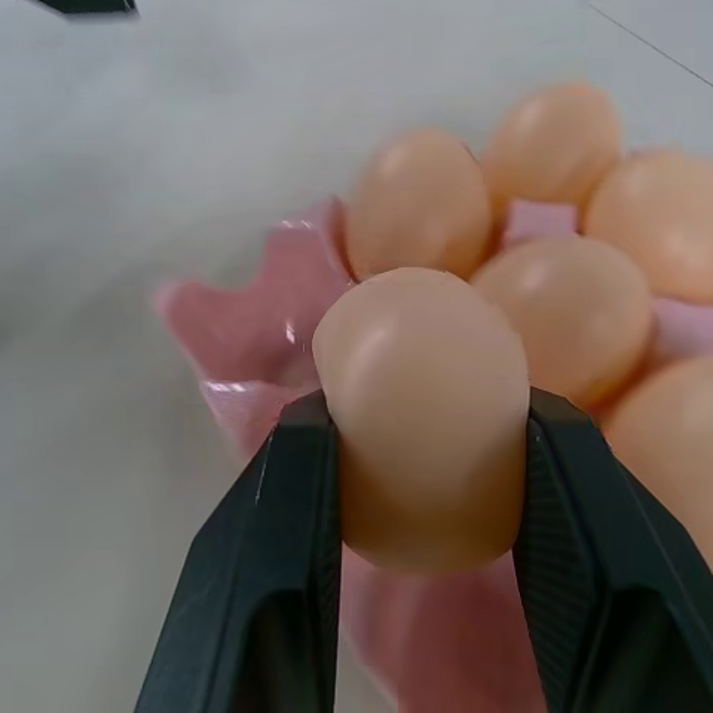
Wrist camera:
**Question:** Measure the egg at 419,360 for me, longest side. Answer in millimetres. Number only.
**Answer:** 44

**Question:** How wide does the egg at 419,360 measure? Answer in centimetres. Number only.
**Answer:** 2.5

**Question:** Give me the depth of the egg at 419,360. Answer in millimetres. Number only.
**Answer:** 75

